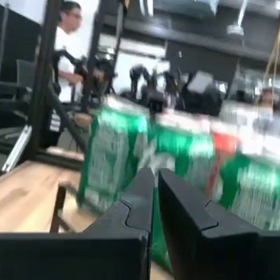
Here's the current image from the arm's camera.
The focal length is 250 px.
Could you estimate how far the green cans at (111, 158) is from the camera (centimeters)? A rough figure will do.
That's 26 cm.
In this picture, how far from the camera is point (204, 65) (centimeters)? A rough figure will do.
I'd estimate 378 cm.
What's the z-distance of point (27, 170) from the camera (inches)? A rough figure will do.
Maybe 26 in.
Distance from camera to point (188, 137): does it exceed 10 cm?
yes
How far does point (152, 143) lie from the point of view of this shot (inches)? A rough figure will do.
About 10 in.
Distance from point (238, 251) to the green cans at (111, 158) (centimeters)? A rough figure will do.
About 23 cm apart.
